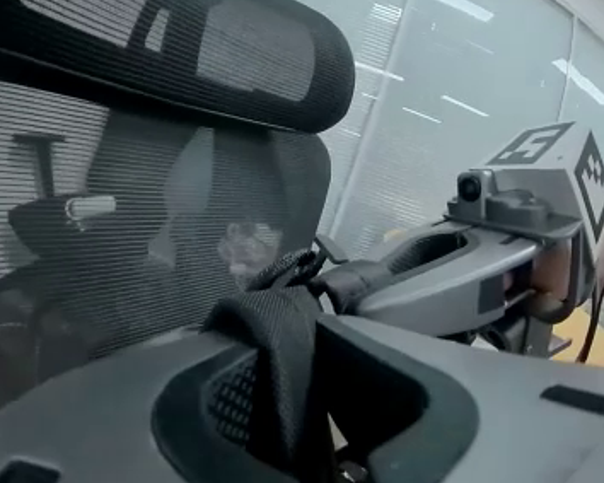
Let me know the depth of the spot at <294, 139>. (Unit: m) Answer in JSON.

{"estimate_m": 0.328}

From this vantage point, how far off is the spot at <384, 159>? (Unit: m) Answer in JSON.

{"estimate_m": 1.206}

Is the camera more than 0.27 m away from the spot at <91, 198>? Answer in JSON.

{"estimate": false}

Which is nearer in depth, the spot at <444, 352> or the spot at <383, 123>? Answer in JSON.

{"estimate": "spot at <444, 352>"}

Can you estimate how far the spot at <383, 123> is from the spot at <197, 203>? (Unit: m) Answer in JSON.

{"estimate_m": 1.150}

